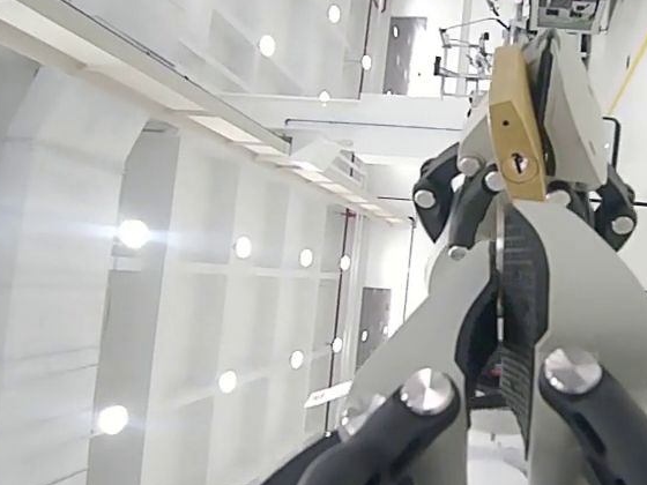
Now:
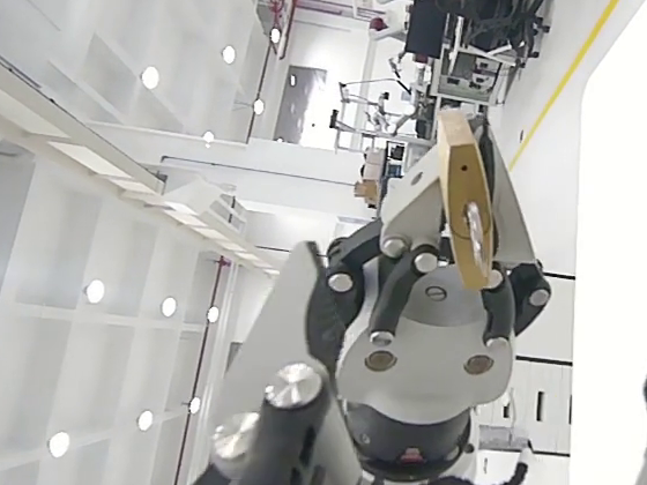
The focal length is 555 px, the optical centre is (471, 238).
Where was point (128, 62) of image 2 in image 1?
[246, 33]
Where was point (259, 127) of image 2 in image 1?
[369, 82]
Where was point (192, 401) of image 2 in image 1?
[334, 341]
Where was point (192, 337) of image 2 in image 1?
[329, 284]
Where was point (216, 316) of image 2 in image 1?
[348, 264]
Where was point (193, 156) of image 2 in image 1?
[313, 116]
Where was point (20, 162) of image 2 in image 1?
[167, 136]
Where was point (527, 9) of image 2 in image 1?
out of view
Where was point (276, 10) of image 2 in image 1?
out of view
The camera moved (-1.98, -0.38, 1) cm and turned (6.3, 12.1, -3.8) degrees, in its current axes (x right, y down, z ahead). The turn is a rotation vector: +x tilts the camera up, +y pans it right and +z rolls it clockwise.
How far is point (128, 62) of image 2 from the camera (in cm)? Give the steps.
In image 1: (246, 33)
Lens distortion: too large to triangulate
Depth ≈ 541.0 cm
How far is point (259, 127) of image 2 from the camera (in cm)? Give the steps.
In image 1: (369, 82)
Lens distortion: small
Corrected for the turn = (369, 82) rotated by (-6.3, -12.1, 3.8) degrees = (255, 128)
Disparity in x = 255 - 259 = -4 px, too small to triangulate
Depth ≈ 727.6 cm
